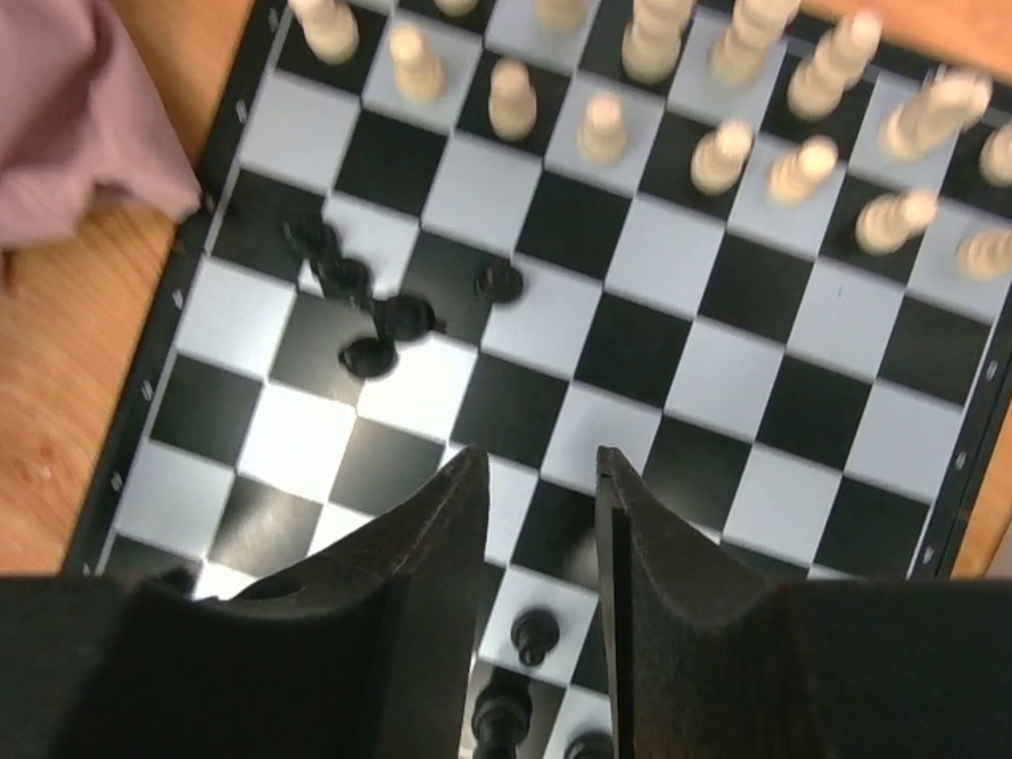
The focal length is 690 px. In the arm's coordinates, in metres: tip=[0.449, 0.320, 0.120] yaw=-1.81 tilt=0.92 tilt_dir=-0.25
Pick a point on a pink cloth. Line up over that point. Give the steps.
Pink cloth: at (37, 137)
Where the gripper would land: (546, 444)
Gap right in the image ~ -0.160 m
Gap up in the image ~ 0.095 m
Image right, in the arm's axes = (cos(yaw), sin(yaw)) = (cos(-1.81), sin(-1.81)) = (-0.237, -0.972)
Image up, in the arm's axes = (-sin(yaw), cos(yaw)) = (0.972, -0.237)
Move = gap right * image right + gap up * image up = -0.160 * (-0.237, -0.972) + 0.095 * (0.972, -0.237) = (0.130, 0.133) m
Goal = tip + move = (0.449, 0.320) + (0.130, 0.133) = (0.579, 0.453) m
Length of the move = sqrt(0.130**2 + 0.133**2) = 0.186 m
Lined up already (within 0.02 m)? 0.186 >= 0.02, so no
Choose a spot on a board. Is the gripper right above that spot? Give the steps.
Board: at (786, 365)
Where the gripper would land: (546, 444)
Gap right in the image ~ 0.079 m
Gap up in the image ~ 0.026 m
Image right, in the arm's axes = (cos(yaw), sin(yaw)) = (cos(-1.81), sin(-1.81)) = (-0.237, -0.972)
Image up, in the arm's axes = (-sin(yaw), cos(yaw)) = (0.972, -0.237)
Move = gap right * image right + gap up * image up = 0.079 * (-0.237, -0.972) + 0.026 * (0.972, -0.237) = (0.007, -0.083) m
Goal = tip + move = (0.449, 0.320) + (0.007, -0.083) = (0.456, 0.237) m
Length of the move = sqrt(0.007**2 + (-0.083)**2) = 0.083 m
Lined up (within 0.02 m)? 0.083 >= 0.02, so no
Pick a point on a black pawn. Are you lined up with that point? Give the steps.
Black pawn: at (369, 354)
Where the gripper would land: (546, 444)
Gap right in the image ~ -0.056 m
Gap up in the image ~ 0.028 m
Image right, in the arm's axes = (cos(yaw), sin(yaw)) = (cos(-1.81), sin(-1.81)) = (-0.237, -0.972)
Image up, in the arm's axes = (-sin(yaw), cos(yaw)) = (0.972, -0.237)
Move = gap right * image right + gap up * image up = -0.056 * (-0.237, -0.972) + 0.028 * (0.972, -0.237) = (0.040, 0.048) m
Goal = tip + move = (0.449, 0.320) + (0.040, 0.048) = (0.489, 0.368) m
Length of the move = sqrt(0.040**2 + 0.048**2) = 0.062 m
Lined up (within 0.02 m)? 0.062 >= 0.02, so no
